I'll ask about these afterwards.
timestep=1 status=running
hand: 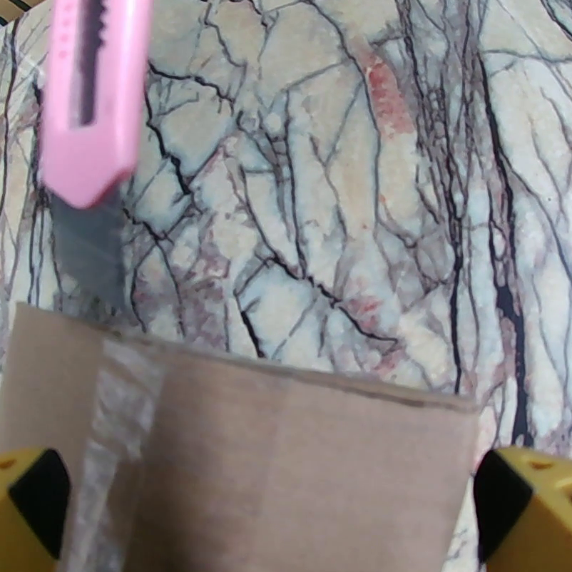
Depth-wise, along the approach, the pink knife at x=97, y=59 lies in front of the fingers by 48 millimetres.
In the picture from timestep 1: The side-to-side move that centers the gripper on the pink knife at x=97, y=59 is 33 millimetres to the left.
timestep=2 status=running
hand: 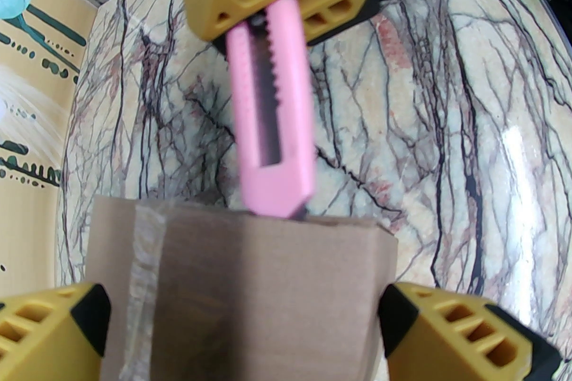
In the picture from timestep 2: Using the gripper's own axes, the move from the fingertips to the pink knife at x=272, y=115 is 16 millimetres to the right, 46 millimetres up and 33 millimetres forward.
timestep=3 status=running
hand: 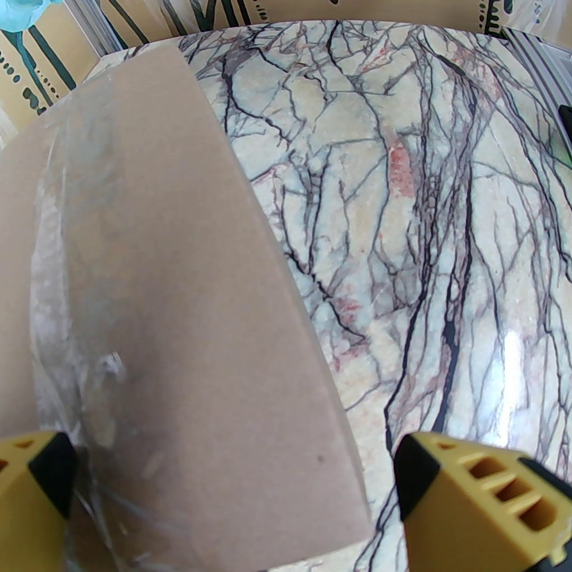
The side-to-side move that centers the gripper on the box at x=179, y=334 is 8 millimetres to the left.
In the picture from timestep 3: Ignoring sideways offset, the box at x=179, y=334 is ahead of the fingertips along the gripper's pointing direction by 17 millimetres.
